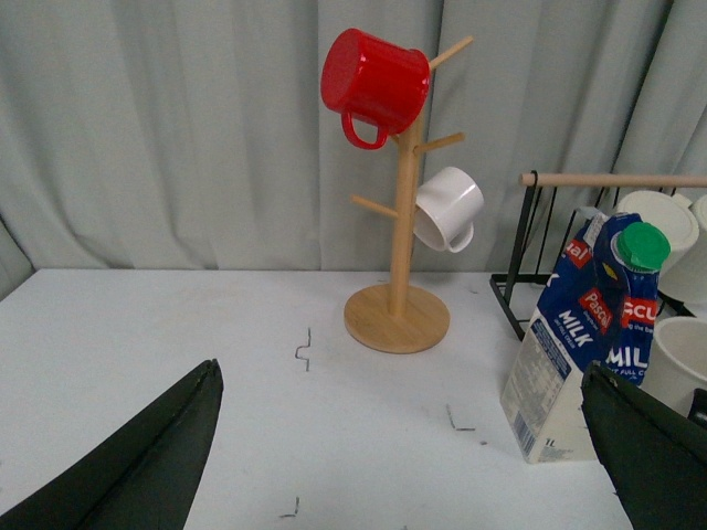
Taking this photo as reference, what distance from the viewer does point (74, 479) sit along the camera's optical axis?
0.212 feet

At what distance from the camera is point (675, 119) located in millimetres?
473

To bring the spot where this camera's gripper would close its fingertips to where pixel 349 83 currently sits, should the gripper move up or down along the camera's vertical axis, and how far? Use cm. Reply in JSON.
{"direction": "up", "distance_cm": 16.8}

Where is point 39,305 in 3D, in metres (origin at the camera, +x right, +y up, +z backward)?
(-0.393, -0.042, -0.547)

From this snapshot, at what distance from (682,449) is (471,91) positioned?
1.490 feet

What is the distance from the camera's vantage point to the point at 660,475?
78 mm

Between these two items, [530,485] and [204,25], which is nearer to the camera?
[530,485]

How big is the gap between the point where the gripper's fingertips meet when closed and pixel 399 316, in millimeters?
413

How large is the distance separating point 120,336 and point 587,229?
1.589 ft

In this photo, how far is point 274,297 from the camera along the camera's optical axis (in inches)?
22.27

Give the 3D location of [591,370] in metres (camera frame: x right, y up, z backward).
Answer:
(0.053, -0.022, -0.098)

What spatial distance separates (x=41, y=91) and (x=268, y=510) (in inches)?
18.95

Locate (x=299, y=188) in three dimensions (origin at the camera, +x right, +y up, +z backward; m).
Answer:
(-0.064, 0.100, -0.530)

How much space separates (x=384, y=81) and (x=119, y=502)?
1.118ft

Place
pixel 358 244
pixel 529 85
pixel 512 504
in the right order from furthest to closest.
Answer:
pixel 358 244 > pixel 529 85 > pixel 512 504

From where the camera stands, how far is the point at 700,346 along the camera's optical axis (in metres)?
0.406

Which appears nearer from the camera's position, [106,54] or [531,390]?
[531,390]

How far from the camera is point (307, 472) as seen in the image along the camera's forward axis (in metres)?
0.359

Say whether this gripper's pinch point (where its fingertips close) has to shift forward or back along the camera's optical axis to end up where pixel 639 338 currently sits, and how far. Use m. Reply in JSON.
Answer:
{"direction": "forward", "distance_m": 0.179}

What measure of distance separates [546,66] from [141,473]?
522 mm

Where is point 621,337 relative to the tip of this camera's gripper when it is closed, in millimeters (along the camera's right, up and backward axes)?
(164, -21, -181)

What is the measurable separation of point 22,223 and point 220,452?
0.433 metres

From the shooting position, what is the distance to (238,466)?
36.2 cm

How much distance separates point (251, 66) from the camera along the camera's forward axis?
44.8 cm

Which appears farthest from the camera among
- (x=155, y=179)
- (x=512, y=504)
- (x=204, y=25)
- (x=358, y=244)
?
(x=358, y=244)

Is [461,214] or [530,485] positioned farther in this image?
[461,214]

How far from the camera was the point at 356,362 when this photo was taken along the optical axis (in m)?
0.467
